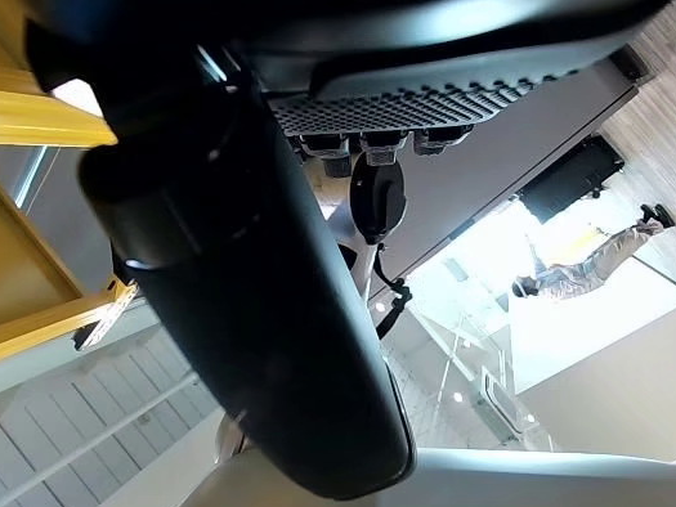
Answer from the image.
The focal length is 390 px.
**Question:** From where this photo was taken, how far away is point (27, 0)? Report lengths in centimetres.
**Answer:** around 4.2 centimetres

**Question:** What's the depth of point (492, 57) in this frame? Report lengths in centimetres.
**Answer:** around 4.9 centimetres

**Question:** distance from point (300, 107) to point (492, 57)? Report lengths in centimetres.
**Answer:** around 3.0 centimetres

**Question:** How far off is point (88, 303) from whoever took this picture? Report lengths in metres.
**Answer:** around 0.577 metres

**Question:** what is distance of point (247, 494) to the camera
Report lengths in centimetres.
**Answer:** around 13.8 centimetres

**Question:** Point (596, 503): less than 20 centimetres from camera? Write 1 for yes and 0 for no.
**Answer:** 1

